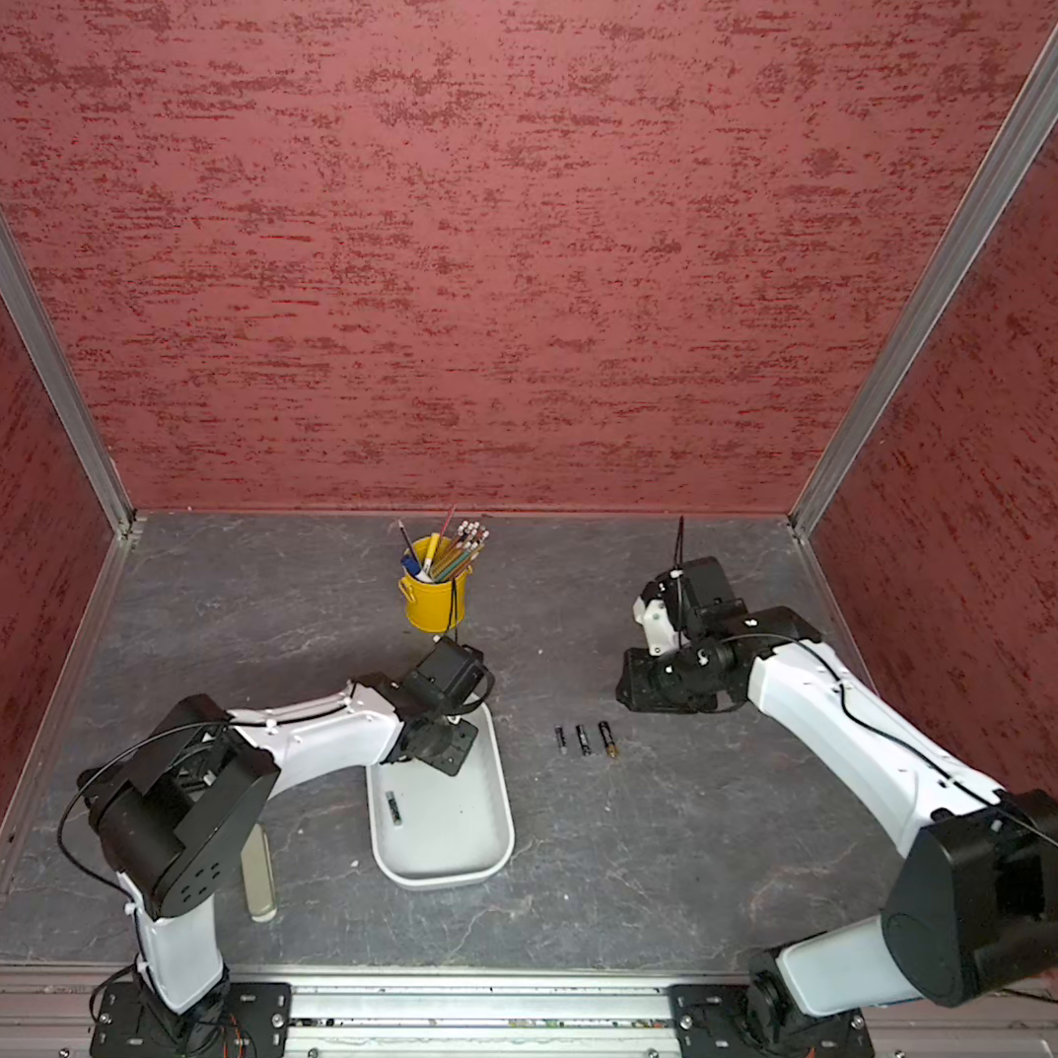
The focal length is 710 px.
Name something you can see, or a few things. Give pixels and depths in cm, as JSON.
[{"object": "coloured pencils bundle", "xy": [446, 555], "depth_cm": 100.6}]
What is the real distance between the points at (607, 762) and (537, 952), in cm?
25.8
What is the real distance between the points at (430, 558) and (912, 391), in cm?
72.3
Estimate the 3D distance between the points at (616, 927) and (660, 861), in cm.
9.9
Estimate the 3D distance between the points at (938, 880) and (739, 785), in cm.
51.3
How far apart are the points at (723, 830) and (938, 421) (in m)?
0.621
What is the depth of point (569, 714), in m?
0.983
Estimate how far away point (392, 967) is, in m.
0.796
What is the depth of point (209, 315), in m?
0.980
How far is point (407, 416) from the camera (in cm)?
111.3
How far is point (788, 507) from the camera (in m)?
1.265
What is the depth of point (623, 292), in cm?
95.3
